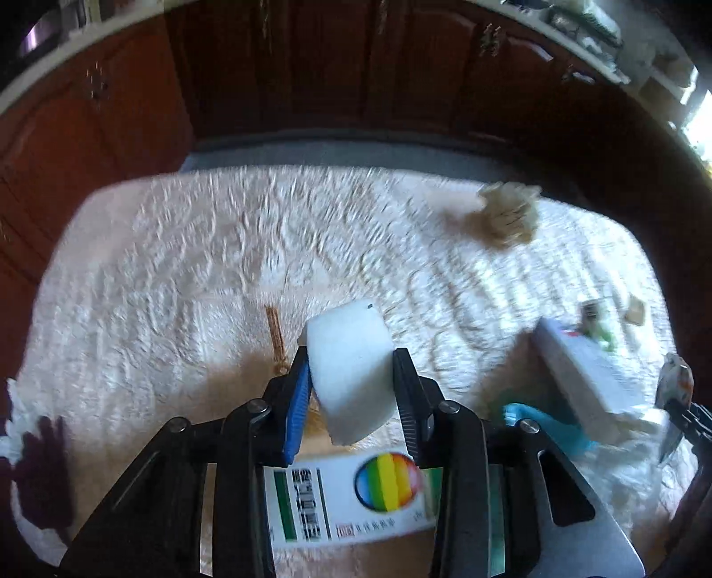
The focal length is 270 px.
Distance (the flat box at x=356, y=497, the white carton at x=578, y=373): 5.5 in
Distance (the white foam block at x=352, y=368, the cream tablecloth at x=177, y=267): 5.7 in
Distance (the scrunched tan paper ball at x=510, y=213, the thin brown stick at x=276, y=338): 7.6 in
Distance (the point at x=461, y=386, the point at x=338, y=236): 5.0 in
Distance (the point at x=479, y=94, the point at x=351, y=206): 44.5 in
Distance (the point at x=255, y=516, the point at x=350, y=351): 3.3 in
